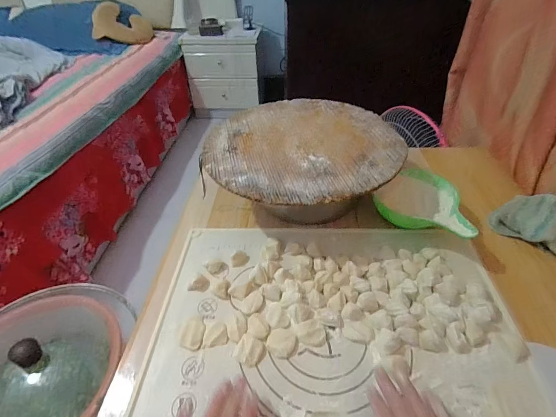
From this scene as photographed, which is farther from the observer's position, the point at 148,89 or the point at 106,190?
the point at 148,89

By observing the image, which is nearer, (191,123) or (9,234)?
(9,234)

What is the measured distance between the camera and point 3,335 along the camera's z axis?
1.906ft

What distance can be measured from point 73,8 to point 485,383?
2.286 metres

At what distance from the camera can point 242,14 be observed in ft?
6.508

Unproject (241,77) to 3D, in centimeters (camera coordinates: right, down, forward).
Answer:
(-23.3, -82.7, 196.0)

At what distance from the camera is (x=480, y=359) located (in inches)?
15.59

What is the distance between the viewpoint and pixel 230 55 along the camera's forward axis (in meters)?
1.882

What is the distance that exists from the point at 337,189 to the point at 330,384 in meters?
0.261

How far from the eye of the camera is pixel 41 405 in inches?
20.71

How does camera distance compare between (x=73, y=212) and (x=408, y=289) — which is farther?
(x=73, y=212)

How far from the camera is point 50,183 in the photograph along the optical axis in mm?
943

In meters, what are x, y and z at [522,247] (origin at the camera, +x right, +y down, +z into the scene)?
(0.416, 0.067, 0.527)

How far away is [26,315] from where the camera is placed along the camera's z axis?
61.2 cm

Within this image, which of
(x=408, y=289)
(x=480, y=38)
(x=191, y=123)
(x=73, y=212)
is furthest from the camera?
(x=191, y=123)

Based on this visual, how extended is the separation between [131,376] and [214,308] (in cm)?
13.4

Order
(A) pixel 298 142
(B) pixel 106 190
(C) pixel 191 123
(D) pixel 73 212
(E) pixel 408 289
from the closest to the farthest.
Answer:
(E) pixel 408 289 → (A) pixel 298 142 → (D) pixel 73 212 → (B) pixel 106 190 → (C) pixel 191 123

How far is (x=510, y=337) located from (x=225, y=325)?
1.260 ft

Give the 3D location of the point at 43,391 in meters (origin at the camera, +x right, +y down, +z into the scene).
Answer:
(-0.410, 0.320, 0.542)

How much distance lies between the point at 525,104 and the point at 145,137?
4.623 feet

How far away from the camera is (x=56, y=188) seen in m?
0.969

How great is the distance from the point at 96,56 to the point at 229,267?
1.599 meters

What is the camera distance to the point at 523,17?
61.0cm
